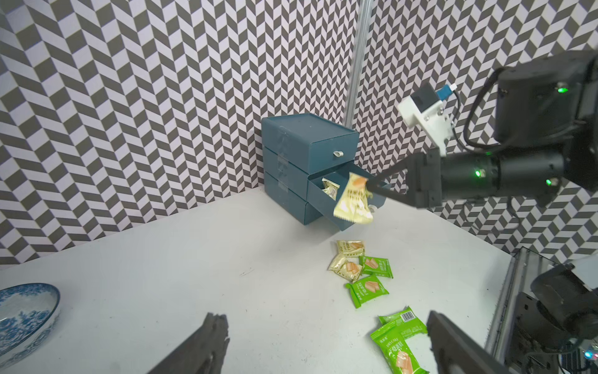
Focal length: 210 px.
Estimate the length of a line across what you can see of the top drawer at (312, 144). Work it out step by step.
Physical size ≈ 27.1 cm
Endpoints: (262, 125), (351, 160)
Apparent size = √((351 − 262)² + (160 − 125)²) = 96 px
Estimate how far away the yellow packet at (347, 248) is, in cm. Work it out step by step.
Physical size ≈ 6.7 cm
Endpoints: (338, 248), (364, 248)
Apparent size = 364 − 338 = 26 px
Depth = focal length × physical size / apparent size = 210 × 6.7 / 26 = 54.1 cm
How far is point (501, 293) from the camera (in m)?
0.479
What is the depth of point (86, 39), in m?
0.362
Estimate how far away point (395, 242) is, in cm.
57.8
